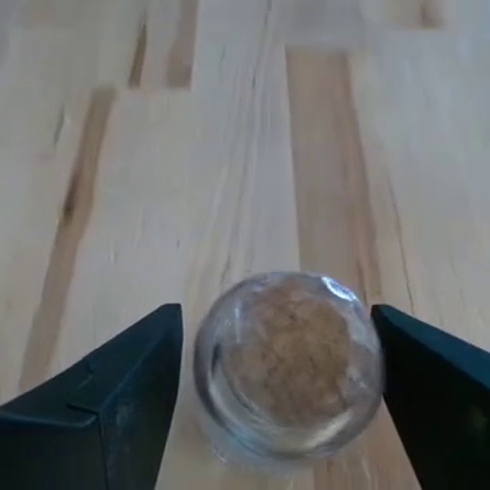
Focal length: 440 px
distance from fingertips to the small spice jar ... 2.7 cm.
